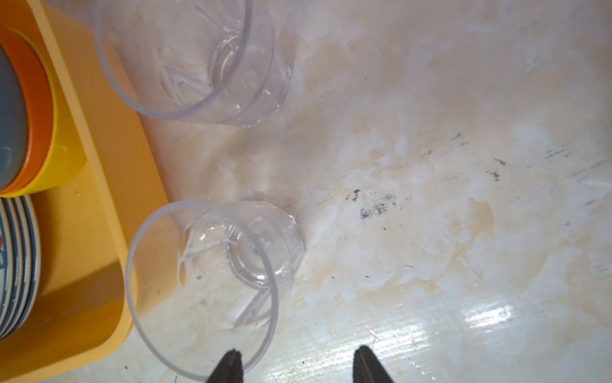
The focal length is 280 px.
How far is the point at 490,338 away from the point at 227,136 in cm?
22.7

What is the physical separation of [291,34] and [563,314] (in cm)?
24.5

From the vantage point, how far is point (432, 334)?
0.192 m

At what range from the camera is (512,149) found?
6.93 inches

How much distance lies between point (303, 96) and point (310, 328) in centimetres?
16.3

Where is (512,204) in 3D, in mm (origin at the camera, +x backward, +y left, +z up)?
(-178, -127, -8)

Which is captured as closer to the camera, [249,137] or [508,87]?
[508,87]

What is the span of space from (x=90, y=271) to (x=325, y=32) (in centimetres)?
28.3

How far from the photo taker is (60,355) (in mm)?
186

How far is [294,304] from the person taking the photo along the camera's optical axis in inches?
8.45

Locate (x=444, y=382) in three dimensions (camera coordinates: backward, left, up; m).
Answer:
(-0.192, -0.095, -0.124)

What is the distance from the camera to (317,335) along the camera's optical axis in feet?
0.695

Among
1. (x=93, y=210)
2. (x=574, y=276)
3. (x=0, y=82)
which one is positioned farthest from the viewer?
(x=93, y=210)

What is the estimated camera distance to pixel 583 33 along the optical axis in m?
0.165

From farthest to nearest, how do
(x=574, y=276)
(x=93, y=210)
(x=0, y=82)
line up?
1. (x=93, y=210)
2. (x=574, y=276)
3. (x=0, y=82)

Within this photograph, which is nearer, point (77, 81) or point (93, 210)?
point (77, 81)

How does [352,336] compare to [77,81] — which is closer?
[77,81]

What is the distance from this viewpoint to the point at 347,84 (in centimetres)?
19.7

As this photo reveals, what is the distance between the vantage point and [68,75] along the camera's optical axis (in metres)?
0.161

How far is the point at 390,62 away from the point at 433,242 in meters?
0.115

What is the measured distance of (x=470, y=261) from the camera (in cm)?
18.5

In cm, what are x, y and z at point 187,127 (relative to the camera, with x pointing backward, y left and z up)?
(-22.7, 9.7, 4.9)

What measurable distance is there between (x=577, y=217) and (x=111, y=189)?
275 millimetres
